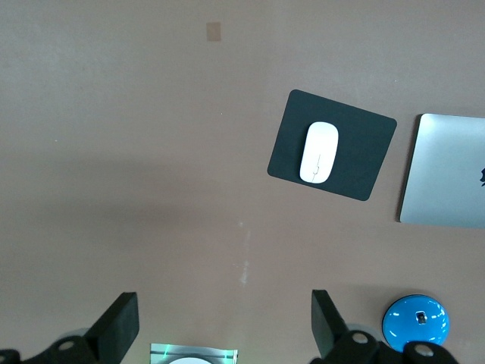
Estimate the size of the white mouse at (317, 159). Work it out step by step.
True size ≈ 11.0 cm
Edges: (313, 183), (325, 123)
Size in the image = √((325 − 313)² + (183 − 123)²) = 61 px
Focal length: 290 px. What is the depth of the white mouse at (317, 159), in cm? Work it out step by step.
Depth = focal length × true size ÷ size in the image = 290 × 11.0 ÷ 61 = 52.3 cm
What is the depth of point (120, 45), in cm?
50.2
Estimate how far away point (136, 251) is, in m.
0.59
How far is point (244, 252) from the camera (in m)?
0.59
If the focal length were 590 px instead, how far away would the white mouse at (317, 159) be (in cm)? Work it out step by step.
Depth = focal length × true size ÷ size in the image = 590 × 11.0 ÷ 61 = 106.4 cm
